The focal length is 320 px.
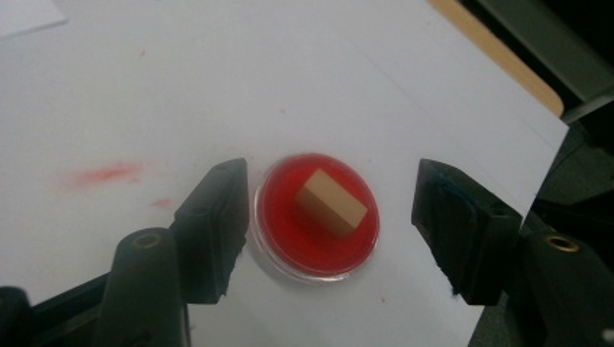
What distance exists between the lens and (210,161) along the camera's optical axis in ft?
0.637

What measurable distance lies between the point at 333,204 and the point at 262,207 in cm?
4.0

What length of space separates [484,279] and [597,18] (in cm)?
174.3

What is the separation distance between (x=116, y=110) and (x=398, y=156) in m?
0.198

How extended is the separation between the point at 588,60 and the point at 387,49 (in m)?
1.561

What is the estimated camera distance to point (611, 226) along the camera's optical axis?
38.38 inches

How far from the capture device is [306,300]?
0.580 ft

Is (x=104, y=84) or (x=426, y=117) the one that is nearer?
(x=104, y=84)

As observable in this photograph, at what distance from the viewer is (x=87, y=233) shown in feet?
0.509

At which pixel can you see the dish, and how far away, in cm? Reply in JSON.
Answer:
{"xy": [290, 246], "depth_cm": 17.1}

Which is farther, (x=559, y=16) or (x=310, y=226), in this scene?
(x=559, y=16)

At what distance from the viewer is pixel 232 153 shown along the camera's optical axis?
20.1cm

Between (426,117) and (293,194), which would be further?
(426,117)

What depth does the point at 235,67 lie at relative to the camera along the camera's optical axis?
23.2cm

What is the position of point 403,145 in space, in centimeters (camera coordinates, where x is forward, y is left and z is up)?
(25.6, -7.9, 2.3)

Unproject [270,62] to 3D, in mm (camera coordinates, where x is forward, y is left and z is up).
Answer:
(246, 28, 86)

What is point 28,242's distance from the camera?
146mm

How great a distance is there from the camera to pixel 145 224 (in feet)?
0.544
